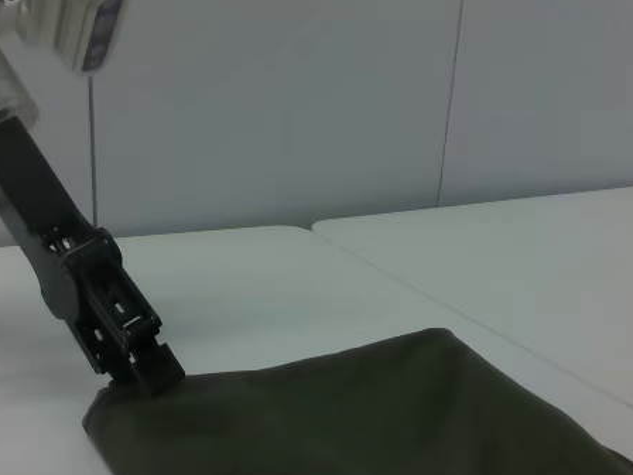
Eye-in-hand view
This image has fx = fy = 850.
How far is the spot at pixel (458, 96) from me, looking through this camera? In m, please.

0.952 metres

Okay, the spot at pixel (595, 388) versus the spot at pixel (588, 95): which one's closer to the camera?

The spot at pixel (595, 388)

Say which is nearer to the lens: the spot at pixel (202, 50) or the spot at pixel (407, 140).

The spot at pixel (202, 50)

